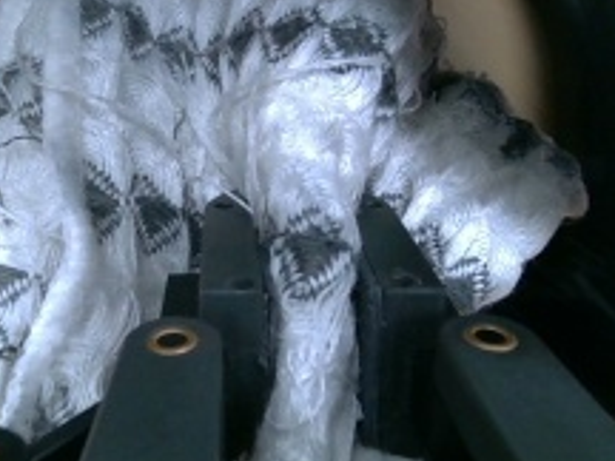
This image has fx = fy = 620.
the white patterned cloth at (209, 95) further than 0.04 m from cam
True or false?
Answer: true
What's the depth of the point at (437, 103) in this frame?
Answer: 0.111 m
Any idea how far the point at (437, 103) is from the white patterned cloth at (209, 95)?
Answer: 0.040 m
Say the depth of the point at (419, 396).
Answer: 0.081 m
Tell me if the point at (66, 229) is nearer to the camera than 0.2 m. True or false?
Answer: true
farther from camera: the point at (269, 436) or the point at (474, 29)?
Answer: the point at (474, 29)
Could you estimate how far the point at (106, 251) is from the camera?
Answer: 0.089 m
